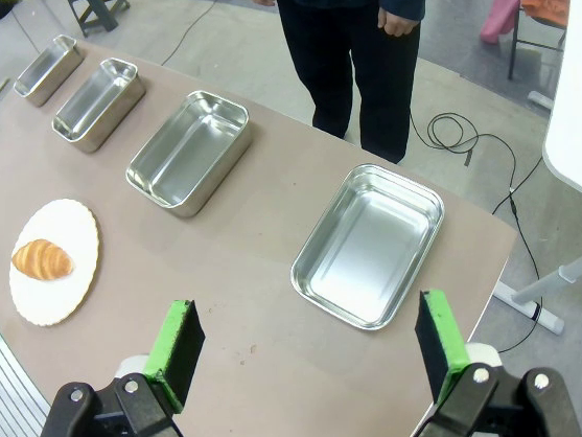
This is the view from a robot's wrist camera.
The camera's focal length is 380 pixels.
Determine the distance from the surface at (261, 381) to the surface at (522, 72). 192 cm
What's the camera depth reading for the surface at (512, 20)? 141 cm
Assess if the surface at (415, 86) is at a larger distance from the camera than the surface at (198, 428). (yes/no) yes
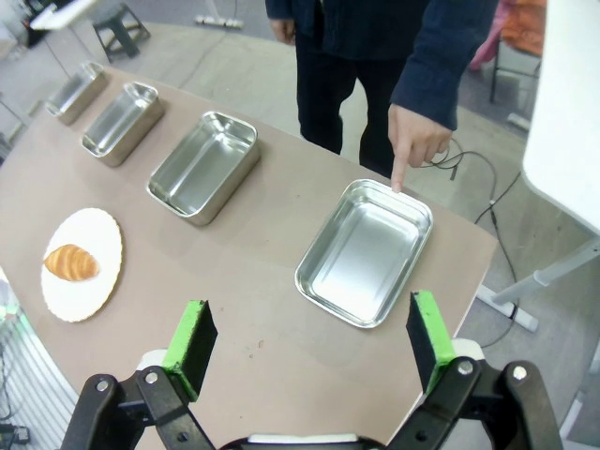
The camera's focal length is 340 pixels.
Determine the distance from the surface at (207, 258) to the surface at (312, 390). 25 cm
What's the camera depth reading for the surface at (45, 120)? 75 cm
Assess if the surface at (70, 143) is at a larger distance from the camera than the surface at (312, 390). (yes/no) yes
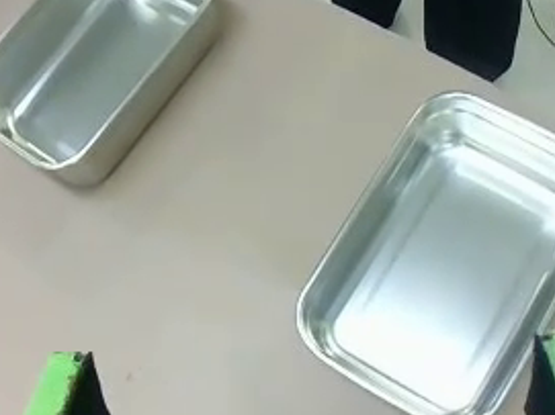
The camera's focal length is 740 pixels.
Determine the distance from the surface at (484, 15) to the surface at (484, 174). 79 cm
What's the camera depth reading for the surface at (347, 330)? 46 cm
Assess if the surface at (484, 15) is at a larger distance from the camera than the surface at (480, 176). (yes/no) yes
